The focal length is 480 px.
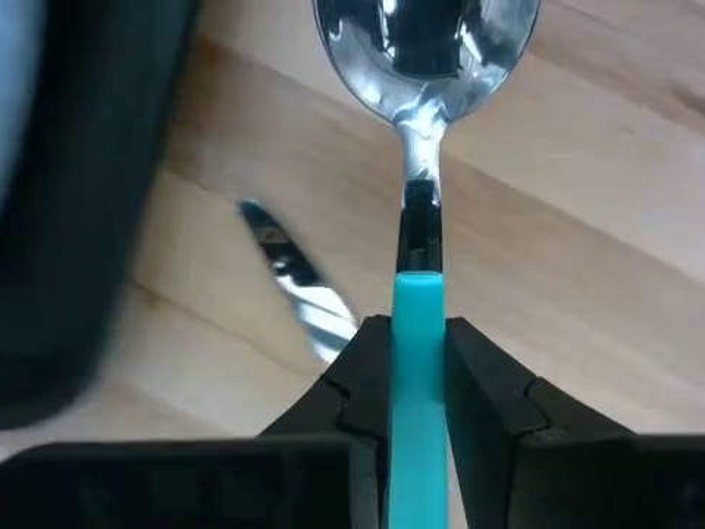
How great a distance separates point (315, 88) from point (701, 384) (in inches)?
5.90

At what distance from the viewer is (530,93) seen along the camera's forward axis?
0.412 feet

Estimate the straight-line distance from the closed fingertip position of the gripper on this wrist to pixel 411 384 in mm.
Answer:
16

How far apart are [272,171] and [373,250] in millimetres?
40

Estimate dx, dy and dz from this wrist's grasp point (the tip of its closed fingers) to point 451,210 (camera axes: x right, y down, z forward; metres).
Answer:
(0.013, -0.034, 0.033)

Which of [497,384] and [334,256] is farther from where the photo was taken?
[334,256]

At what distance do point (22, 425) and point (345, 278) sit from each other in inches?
5.14

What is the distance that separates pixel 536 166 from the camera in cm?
13.2

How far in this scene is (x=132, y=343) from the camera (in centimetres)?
18.6

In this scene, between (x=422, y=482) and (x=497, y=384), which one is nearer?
(x=497, y=384)

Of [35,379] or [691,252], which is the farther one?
[35,379]

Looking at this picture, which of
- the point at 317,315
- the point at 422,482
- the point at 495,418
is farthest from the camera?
the point at 317,315

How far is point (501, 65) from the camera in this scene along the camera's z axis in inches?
4.03

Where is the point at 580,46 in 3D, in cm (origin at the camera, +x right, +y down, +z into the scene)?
(5.9, -5.6, 11.9)

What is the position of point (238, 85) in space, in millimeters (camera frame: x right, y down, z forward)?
(-33, -52, 142)

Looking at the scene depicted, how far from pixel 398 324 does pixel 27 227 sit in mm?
147

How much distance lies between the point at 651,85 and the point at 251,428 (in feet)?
0.574

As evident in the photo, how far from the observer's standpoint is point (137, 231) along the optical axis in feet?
0.511

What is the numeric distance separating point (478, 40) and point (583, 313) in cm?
8.9

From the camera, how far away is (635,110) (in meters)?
0.122

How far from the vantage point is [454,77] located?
103 mm

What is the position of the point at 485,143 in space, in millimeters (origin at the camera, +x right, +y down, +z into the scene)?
(38, -34, 133)

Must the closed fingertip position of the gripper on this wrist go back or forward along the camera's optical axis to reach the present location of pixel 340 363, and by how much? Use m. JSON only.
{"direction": "back", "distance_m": 0.026}

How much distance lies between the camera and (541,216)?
0.137 m

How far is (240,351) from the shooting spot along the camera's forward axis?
177mm

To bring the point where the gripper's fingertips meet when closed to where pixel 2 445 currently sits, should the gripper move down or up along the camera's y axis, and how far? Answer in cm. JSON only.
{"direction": "down", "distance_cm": 6.4}

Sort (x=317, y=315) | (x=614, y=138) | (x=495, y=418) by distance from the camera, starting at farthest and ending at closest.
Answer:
(x=317, y=315), (x=614, y=138), (x=495, y=418)
